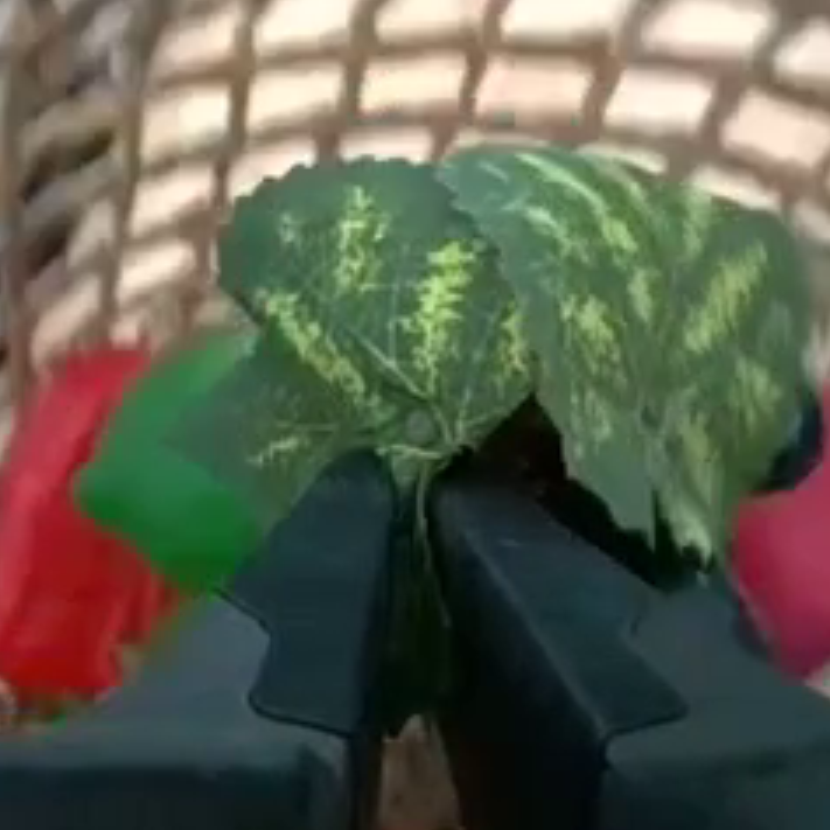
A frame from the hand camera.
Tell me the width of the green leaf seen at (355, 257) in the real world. 0.8 inches.
